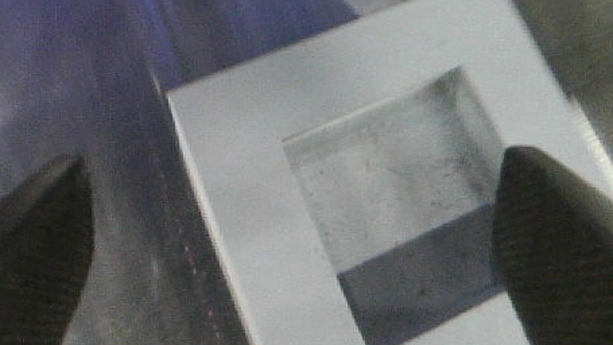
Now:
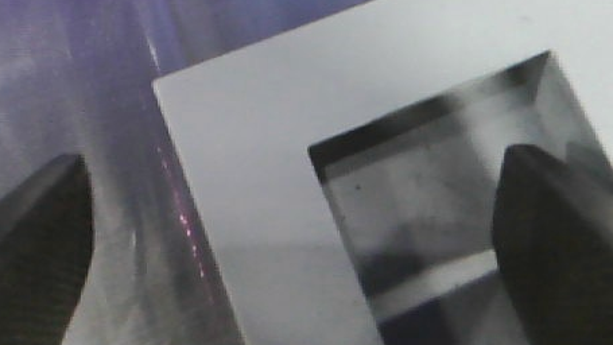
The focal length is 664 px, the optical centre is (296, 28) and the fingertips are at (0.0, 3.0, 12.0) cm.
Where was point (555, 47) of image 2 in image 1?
[465, 63]
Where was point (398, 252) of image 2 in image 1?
[352, 221]
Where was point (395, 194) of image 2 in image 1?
[350, 177]
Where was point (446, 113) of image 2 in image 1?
[389, 115]
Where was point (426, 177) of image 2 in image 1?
[374, 163]
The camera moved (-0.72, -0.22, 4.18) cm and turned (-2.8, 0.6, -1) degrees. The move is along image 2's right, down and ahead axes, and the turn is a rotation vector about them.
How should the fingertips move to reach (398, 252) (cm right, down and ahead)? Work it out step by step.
Match in image 1: (352, 221)
Lens distortion: small
Without the rotation = (352, 221) rotated by (2.8, -0.6, 1) degrees = (341, 187)
Shift in y = 187 - 252 = -65 px
Pixels from centre = 187 - 28 = 159 px
Depth = (focal length * move down - pixels from centre * move ahead) / shift = (664 * (-0.22) - 159 * 4.18) / (-65) = (-146.08 - 664.62) / (-65) = -810.7 / (-65) = 12.5 cm
Right of the camera = (x - centre x) * depth / focal length = (398 - 296) * 12.5 / 664 = 1.9 cm
Down from the camera = (y - centre y) * depth / focal length = (252 - 28) * 12.5 / 664 = 4.2 cm
Offset = (right, down, depth) - fingertips = (1.9, 4.2, 12.5) - (0.0, 3.0, 12.0) = (1.9, 1.2, 0.5) cm
Would the fingertips close on that exact spot? maybe
